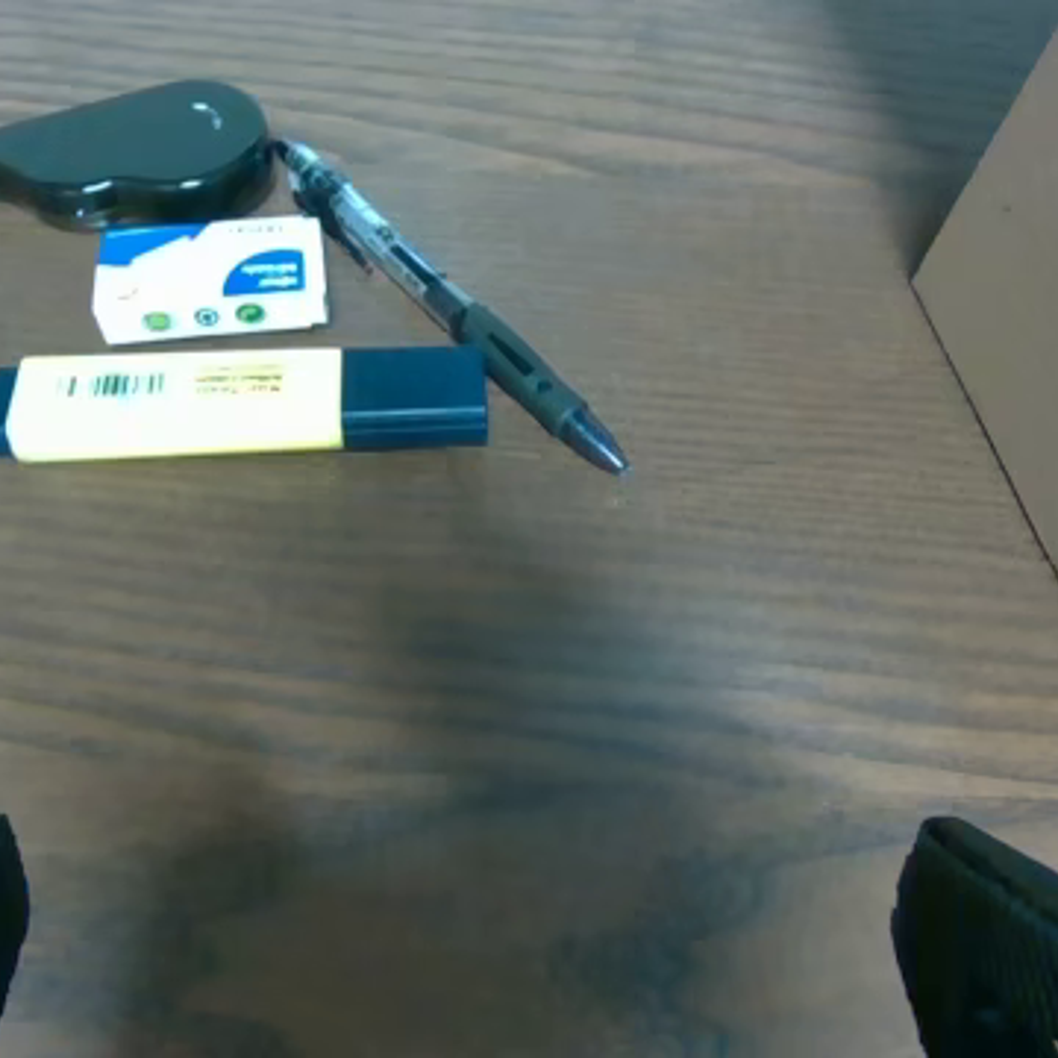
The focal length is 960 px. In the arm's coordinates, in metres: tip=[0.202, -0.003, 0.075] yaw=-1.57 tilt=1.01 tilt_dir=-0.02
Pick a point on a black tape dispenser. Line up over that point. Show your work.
Black tape dispenser: at (142, 157)
Going straight down, the gripper lands at: (432, 980)
Gap right in the picture ≈ -0.082 m
Gap up in the picture ≈ 0.196 m
Picture right, in the arm's axes = (cos(yaw), sin(yaw)) = (cos(-1.57), sin(-1.57)) = (0.001, -1.000)
Picture up, in the arm's axes = (-sin(yaw), cos(yaw)) = (1.000, 0.001)
Move = gap right · picture right + gap up · picture up = -0.082 · (0.001, -1.000) + 0.196 · (1.000, 0.001) = (0.196, 0.082) m
New position = tip + move = (0.202, -0.003) + (0.196, 0.082) = (0.398, 0.079) m
Length of the move = √(0.196² + 0.082²) = 0.212 m
Lined up before the move (within 0.02 m)? 0.212 ≥ 0.02, so no
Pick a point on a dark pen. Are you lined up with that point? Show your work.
Dark pen: at (333, 201)
Going straight down, the gripper lands at: (432, 980)
Gap right in the picture ≈ -0.031 m
Gap up in the picture ≈ 0.190 m
Picture right, in the arm's axes = (cos(yaw), sin(yaw)) = (cos(-1.57), sin(-1.57)) = (0.001, -1.000)
Picture up, in the arm's axes = (-sin(yaw), cos(yaw)) = (1.000, 0.001)
Move = gap right · picture right + gap up · picture up = -0.031 · (0.001, -1.000) + 0.190 · (1.000, 0.001) = (0.190, 0.031) m
New position = tip + move = (0.202, -0.003) + (0.190, 0.031) = (0.392, 0.028) m
Length of the move = √(0.190² + 0.031²) = 0.193 m
Lined up (within 0.02 m)? 0.193 ≥ 0.02, so no
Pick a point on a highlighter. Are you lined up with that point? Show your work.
Highlighter: at (124, 407)
Going straight down, the gripper lands at: (432, 980)
Gap right in the picture ≈ -0.072 m
Gap up in the picture ≈ 0.115 m
Picture right, in the arm's axes = (cos(yaw), sin(yaw)) = (cos(-1.57), sin(-1.57)) = (0.001, -1.000)
Picture up, in the arm's axes = (-sin(yaw), cos(yaw)) = (1.000, 0.001)
Move = gap right · picture right + gap up · picture up = -0.072 · (0.001, -1.000) + 0.115 · (1.000, 0.001) = (0.115, 0.072) m
New position = tip + move = (0.202, -0.003) + (0.115, 0.072) = (0.317, 0.069) m
Length of the move = √(0.115² + 0.072²) = 0.136 m
Lined up (within 0.02 m)? 0.136 ≥ 0.02, so no
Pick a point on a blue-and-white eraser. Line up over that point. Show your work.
Blue-and-white eraser: at (195, 280)
Going straight down, the gripper lands at: (432, 980)
Gap right in the picture ≈ -0.061 m
Gap up in the picture ≈ 0.152 m
Picture right, in the arm's axes = (cos(yaw), sin(yaw)) = (cos(-1.57), sin(-1.57)) = (0.001, -1.000)
Picture up, in the arm's axes = (-sin(yaw), cos(yaw)) = (1.000, 0.001)
Move = gap right · picture right + gap up · picture up = -0.061 · (0.001, -1.000) + 0.152 · (1.000, 0.001) = (0.152, 0.061) m
New position = tip + move = (0.202, -0.003) + (0.152, 0.061) = (0.354, 0.058) m
Length of the move = √(0.152² + 0.061²) = 0.164 m
Lined up before the move (within 0.02 m)? 0.164 ≥ 0.02, so no
